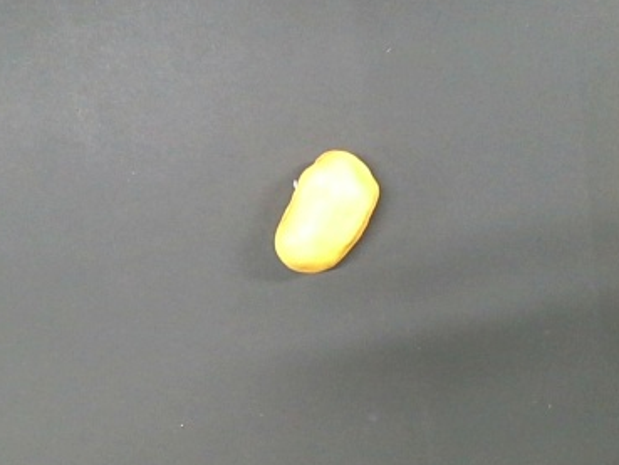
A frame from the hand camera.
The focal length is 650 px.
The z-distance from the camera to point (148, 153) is 500 millimeters.
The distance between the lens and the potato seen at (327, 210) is 467 millimeters.
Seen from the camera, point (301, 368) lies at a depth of 530 millimeters.
